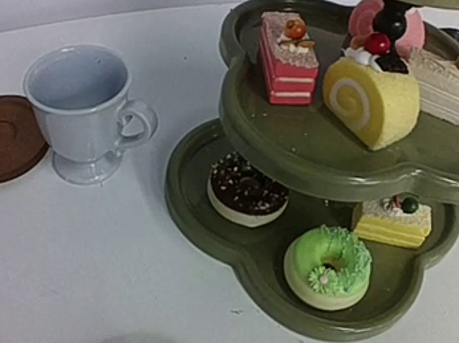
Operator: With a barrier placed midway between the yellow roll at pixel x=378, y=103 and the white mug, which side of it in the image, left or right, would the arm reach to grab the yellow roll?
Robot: right
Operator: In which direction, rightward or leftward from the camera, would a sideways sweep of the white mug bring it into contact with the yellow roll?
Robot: rightward
